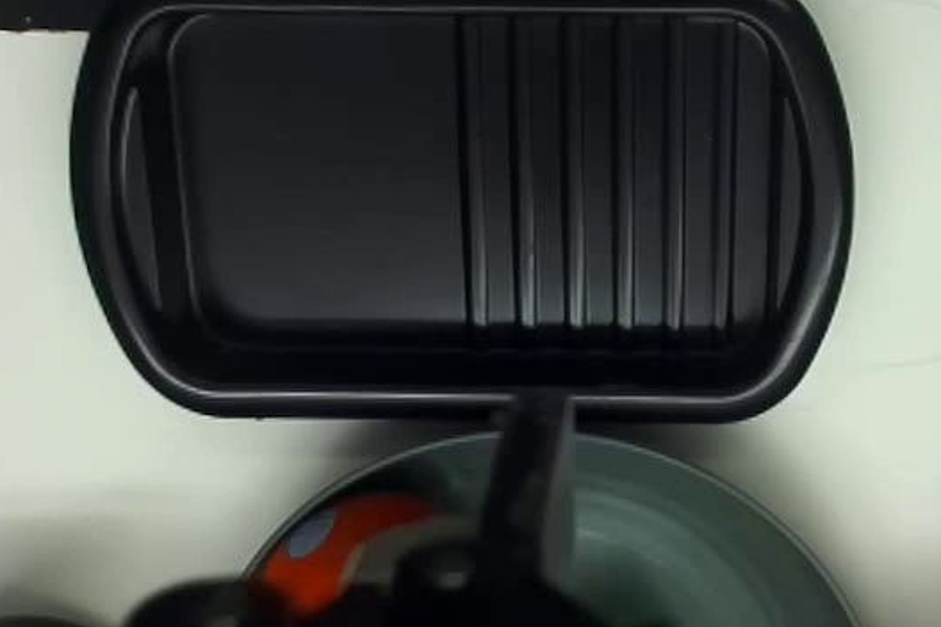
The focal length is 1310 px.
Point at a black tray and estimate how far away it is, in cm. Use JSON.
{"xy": [458, 186], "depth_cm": 45.6}
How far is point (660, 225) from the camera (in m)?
0.456
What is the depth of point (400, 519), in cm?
45.0
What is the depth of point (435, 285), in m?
0.467
